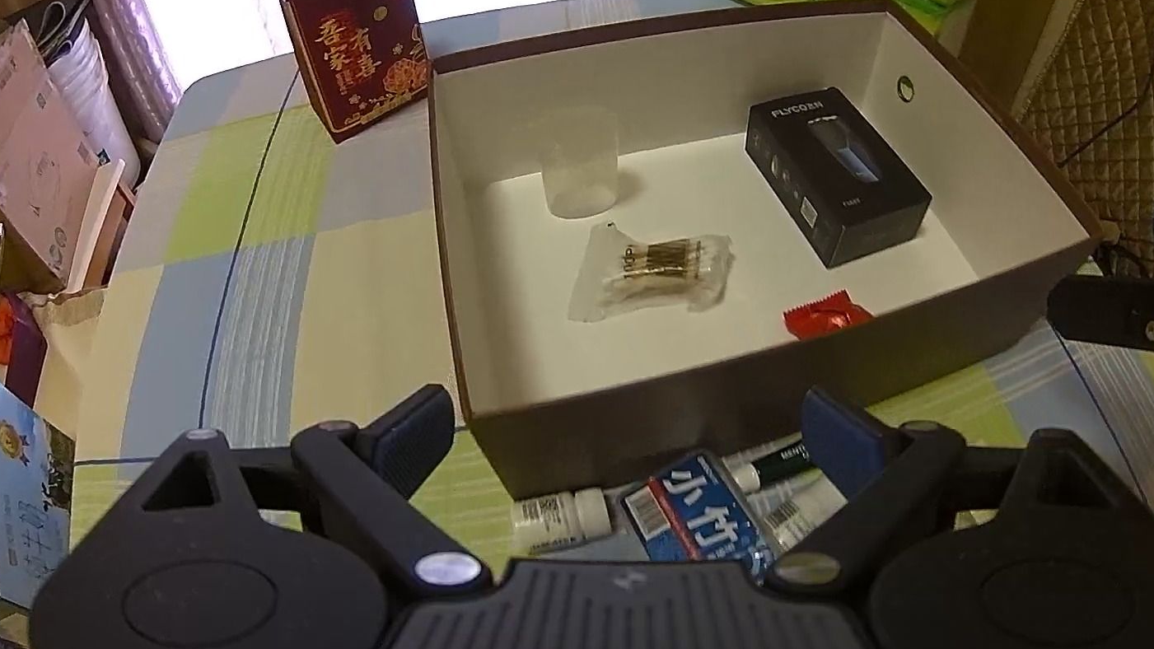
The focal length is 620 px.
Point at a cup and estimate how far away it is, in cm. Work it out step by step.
Position in the image: (581, 171)
Edge pixels: (569, 106), (593, 216)
Size in the image = sqrt((593 - 569)^2 + (216 - 106)^2) = 113 px
True size: about 7.8 cm
Distance from the camera = focal length * true size / size in the image = 620 * 7.8 / 113 = 42.8 cm
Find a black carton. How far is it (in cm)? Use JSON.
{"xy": [836, 175], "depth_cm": 39.2}
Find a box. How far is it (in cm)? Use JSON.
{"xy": [881, 361], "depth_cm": 27.8}
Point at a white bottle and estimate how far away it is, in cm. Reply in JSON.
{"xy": [560, 521], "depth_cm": 27.8}
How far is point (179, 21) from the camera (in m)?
1.176
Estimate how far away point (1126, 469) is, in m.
0.288
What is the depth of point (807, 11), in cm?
40.6
